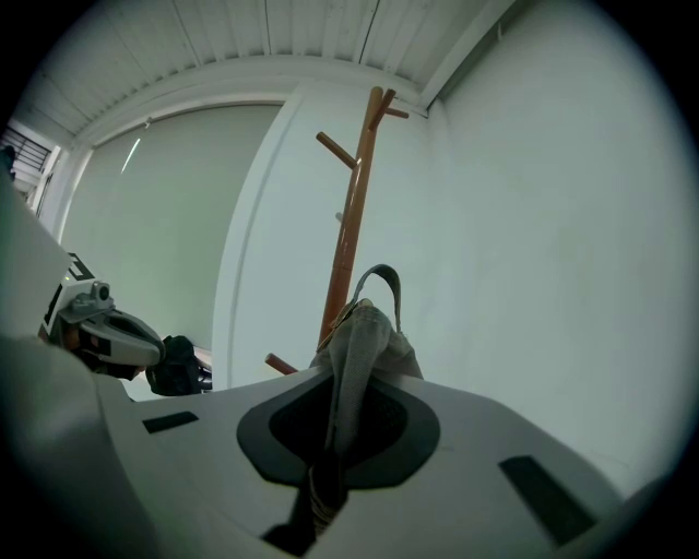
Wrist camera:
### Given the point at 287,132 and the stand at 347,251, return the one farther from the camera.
The point at 287,132

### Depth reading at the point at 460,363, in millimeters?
557 mm

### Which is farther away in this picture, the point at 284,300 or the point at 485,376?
The point at 284,300

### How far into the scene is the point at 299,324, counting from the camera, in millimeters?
756 mm

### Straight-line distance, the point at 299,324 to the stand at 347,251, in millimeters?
609 mm

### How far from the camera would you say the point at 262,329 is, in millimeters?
734 mm

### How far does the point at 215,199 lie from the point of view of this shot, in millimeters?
777 mm

